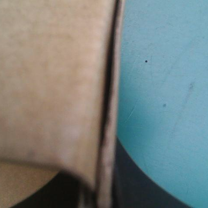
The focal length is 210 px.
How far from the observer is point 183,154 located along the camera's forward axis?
262 mm

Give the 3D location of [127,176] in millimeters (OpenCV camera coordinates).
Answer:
(8, 26, 80)

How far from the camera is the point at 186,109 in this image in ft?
0.856

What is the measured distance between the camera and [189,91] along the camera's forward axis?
0.260 meters

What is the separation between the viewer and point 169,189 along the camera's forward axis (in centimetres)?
26.5

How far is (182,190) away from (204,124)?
8.2 cm

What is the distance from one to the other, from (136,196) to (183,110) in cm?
21.3

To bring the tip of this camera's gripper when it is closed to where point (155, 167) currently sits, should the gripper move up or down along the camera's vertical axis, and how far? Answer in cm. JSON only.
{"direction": "down", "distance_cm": 5.0}

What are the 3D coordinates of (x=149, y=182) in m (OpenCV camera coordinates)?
(0.016, 0.027, 0.076)

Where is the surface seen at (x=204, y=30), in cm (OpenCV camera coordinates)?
(12.0, -8.8, 25.7)

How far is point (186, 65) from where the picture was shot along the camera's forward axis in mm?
260

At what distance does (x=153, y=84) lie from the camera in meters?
0.264

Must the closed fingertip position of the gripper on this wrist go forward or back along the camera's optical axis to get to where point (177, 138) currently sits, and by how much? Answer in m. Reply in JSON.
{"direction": "forward", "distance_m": 0.139}

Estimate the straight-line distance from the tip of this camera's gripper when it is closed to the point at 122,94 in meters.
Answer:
0.151

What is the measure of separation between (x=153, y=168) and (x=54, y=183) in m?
0.211

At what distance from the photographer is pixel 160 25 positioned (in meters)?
0.262

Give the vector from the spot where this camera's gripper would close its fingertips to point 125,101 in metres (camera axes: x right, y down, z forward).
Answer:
(0.029, -0.029, 0.144)

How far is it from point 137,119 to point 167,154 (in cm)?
5.4

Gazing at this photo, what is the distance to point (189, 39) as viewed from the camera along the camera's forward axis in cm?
25.9

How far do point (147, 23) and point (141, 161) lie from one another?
17.1cm

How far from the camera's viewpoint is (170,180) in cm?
26.4

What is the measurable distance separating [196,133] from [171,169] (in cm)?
5.2
